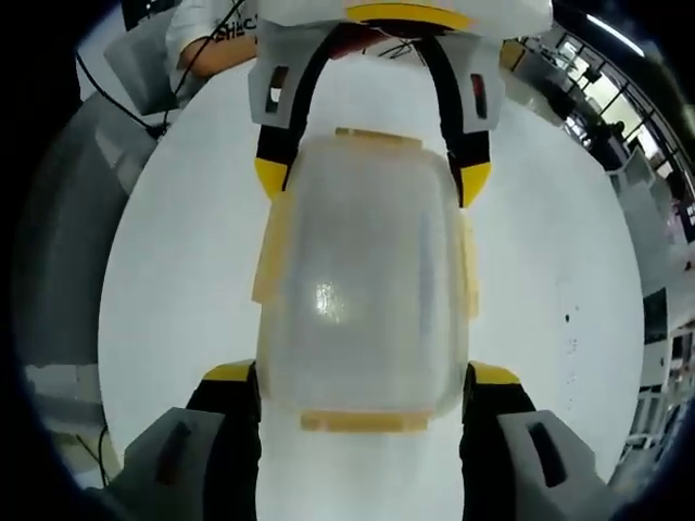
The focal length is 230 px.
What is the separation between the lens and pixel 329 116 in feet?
0.803

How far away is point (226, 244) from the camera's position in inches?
7.24

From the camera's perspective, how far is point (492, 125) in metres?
0.089

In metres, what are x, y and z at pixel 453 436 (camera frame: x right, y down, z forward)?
(0.089, 0.157, 0.152)

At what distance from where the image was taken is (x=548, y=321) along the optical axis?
19.5 centimetres

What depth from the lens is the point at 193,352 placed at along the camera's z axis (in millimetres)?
153

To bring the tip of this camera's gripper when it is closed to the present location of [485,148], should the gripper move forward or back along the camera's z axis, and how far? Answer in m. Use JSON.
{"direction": "back", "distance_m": 0.024}

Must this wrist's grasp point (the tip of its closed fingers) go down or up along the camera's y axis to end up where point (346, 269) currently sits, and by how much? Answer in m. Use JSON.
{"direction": "up", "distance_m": 0.052}

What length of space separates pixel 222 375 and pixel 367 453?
143 mm

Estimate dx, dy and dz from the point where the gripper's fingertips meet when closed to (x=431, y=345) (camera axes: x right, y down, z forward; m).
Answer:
(0.038, -0.003, 0.009)

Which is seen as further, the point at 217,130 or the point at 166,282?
the point at 217,130

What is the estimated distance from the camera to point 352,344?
13.6 cm

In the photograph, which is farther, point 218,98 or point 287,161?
point 218,98

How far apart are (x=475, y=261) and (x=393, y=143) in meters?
0.133

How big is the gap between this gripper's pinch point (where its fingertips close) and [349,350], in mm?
17

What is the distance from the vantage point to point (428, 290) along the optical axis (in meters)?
0.147

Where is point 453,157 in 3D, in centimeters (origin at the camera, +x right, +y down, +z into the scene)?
(5.7, -6.2, 11.5)

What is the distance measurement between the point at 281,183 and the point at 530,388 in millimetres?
303

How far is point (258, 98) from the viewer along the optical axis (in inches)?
3.21

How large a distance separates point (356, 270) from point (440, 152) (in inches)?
7.83

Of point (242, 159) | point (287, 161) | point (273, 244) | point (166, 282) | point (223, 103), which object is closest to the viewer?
point (287, 161)

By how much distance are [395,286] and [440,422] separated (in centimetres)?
13.3

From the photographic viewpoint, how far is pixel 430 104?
0.281 metres

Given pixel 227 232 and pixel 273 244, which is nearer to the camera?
pixel 273 244

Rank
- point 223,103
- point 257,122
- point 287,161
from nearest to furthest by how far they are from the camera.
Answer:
point 257,122 → point 287,161 → point 223,103

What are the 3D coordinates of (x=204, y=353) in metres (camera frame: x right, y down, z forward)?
(-0.128, 0.076, 0.154)

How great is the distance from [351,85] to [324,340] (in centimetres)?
35.1
